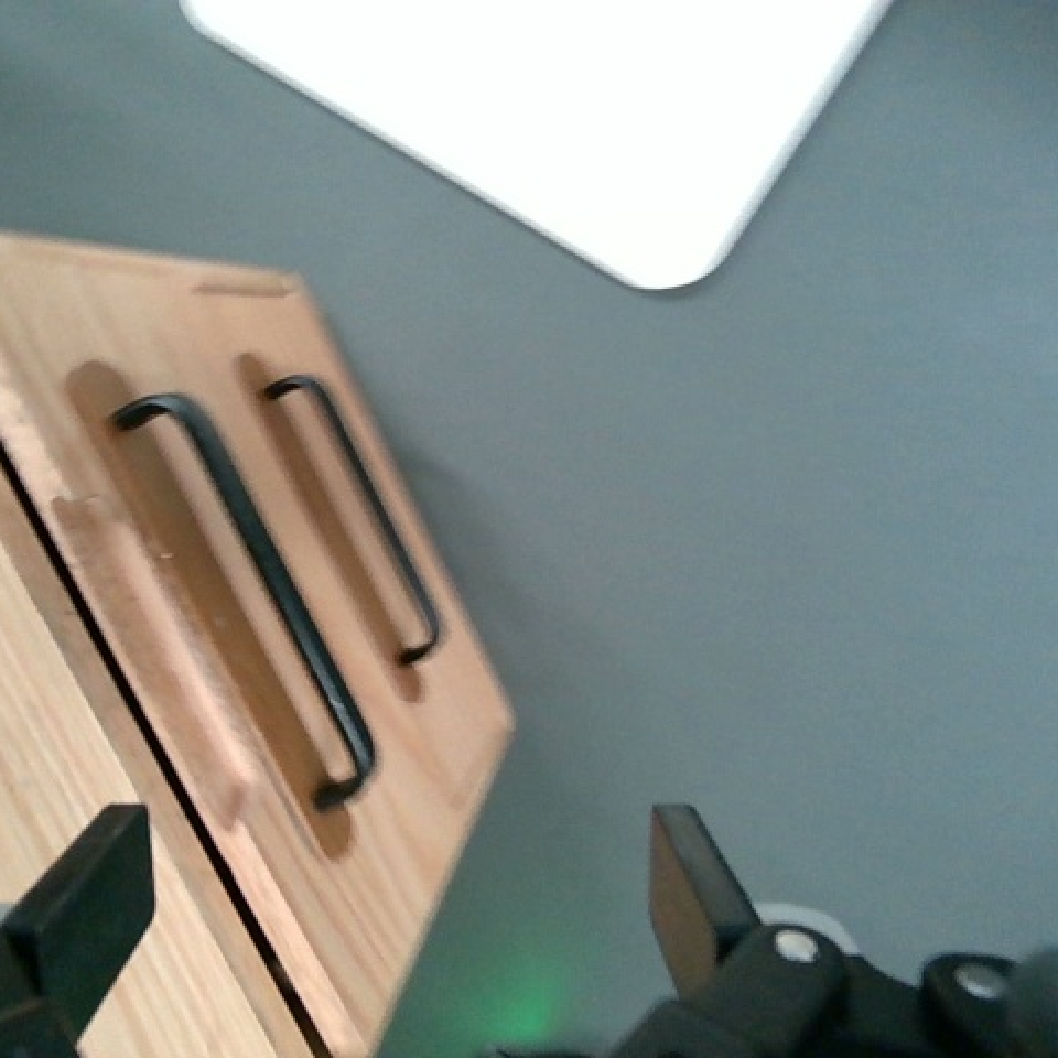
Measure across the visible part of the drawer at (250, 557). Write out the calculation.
Real size ≈ 31.7 cm
Edge pixels: (92, 254), (433, 906)
Size in pixels = √((433 - 92)² + (906 - 254)²) = 736 px
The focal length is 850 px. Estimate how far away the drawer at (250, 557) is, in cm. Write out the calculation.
Depth = focal length · real size / size in pixels = 850 · 31.7 / 736 = 36.6 cm
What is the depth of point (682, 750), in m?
0.576
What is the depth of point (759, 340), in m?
0.501
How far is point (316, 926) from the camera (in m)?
0.300
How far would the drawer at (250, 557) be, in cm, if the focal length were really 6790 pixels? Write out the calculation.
Depth = focal length · real size / size in pixels = 6790 · 31.7 / 736 = 292.4 cm
